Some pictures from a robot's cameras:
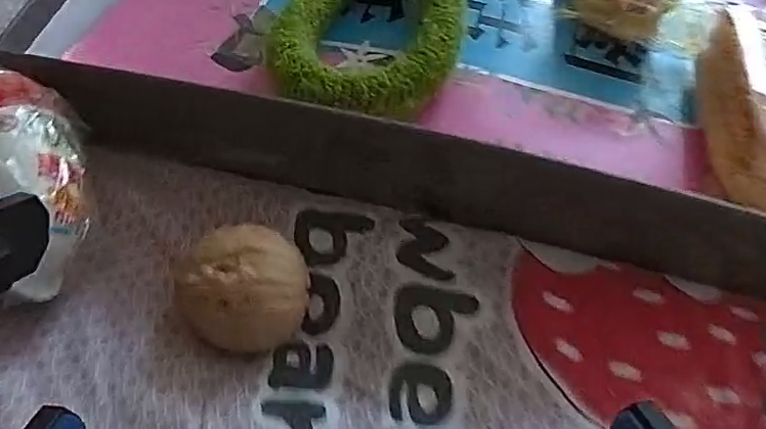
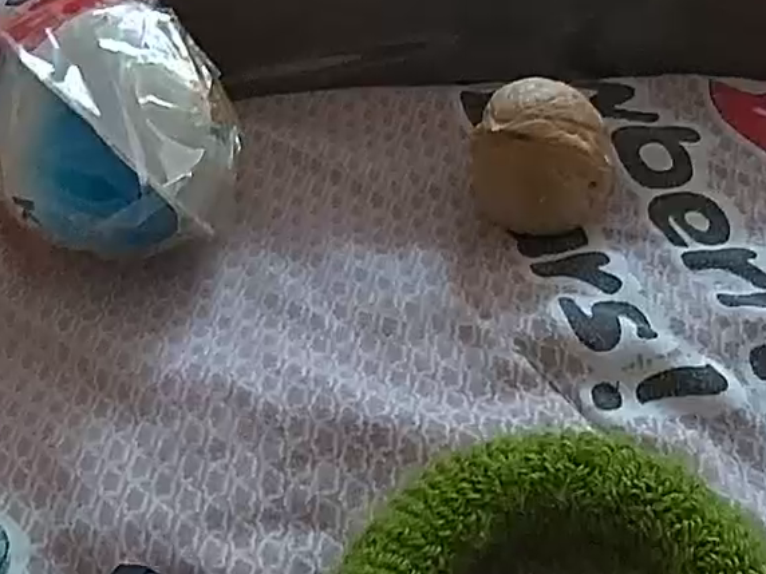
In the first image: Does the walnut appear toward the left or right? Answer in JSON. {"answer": "left"}
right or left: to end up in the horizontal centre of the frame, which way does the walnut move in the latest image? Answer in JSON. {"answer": "left"}
